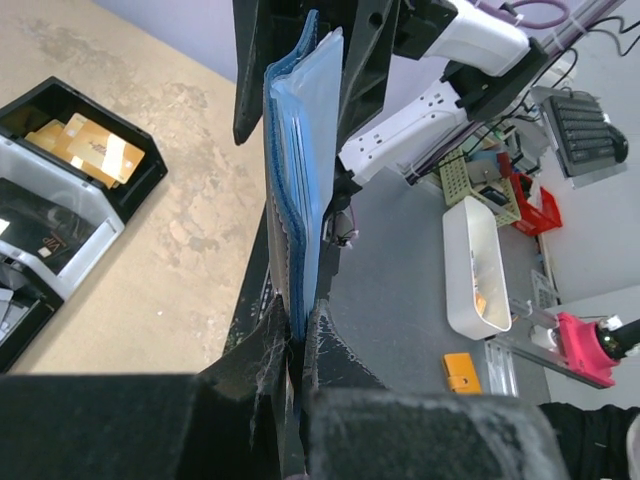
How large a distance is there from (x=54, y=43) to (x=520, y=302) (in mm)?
1082

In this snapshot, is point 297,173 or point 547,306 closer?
point 297,173

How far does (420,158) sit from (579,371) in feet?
2.084

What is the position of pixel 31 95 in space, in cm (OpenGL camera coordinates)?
(-37.0, 18.6, -48.5)

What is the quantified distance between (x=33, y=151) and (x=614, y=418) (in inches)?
52.23

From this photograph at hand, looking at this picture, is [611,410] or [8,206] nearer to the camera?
[8,206]

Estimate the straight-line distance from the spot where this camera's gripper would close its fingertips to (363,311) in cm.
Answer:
56.5

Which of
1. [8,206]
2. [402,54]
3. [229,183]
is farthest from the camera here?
[229,183]

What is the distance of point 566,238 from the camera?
114.35 inches

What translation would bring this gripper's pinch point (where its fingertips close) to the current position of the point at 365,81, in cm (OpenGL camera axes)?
(3.4, 12.9, -10.1)

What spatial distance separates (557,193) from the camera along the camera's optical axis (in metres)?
3.136

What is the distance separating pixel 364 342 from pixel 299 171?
0.592 m

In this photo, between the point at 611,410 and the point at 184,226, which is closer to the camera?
the point at 184,226

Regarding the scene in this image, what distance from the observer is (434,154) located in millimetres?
932

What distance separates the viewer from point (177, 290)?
1.786 feet

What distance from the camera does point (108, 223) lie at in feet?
1.618

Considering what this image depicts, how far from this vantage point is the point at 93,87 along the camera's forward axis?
0.631 m

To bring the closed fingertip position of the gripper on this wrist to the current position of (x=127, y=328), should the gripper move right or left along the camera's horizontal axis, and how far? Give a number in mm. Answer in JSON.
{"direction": "left", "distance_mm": 241}

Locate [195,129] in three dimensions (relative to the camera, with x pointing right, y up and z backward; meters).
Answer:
(-0.236, 0.207, -0.705)

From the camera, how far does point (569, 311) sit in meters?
2.588

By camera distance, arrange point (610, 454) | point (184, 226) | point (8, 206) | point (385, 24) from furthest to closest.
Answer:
point (610, 454) → point (184, 226) → point (8, 206) → point (385, 24)

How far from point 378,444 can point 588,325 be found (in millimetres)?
1138

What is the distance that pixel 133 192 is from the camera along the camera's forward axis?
1.737ft

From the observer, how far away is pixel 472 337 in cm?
80.4

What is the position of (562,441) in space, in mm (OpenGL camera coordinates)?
(598, -499, -968)

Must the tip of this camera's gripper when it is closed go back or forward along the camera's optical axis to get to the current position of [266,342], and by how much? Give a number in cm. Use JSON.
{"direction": "back", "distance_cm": 5.0}

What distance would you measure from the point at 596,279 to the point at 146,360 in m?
2.921
